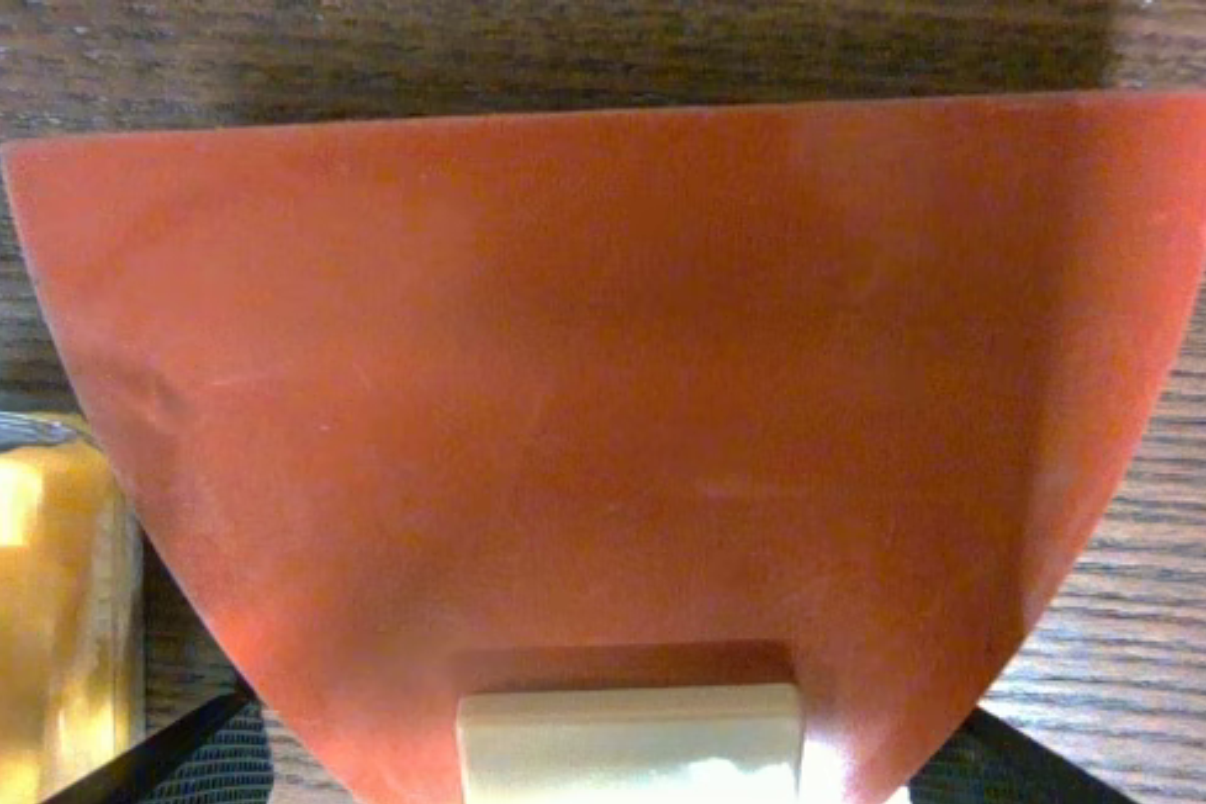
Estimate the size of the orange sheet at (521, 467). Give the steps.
Actual span ≈ 9.1 cm
Endpoints: (126, 483), (1132, 444)
Span in the image = √((1132 − 126)² + (483 − 444)²) = 1007 px
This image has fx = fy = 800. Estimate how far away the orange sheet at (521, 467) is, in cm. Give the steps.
Distance = focal length × actual span ÷ span in the image = 800 × 9.1 ÷ 1007 = 7.2 cm
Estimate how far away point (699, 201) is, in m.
0.07
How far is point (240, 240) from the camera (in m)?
0.07
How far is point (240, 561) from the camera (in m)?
0.07
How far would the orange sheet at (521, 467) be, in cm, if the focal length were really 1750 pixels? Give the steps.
Distance = focal length × actual span ÷ span in the image = 1750 × 9.1 ÷ 1007 = 15.8 cm
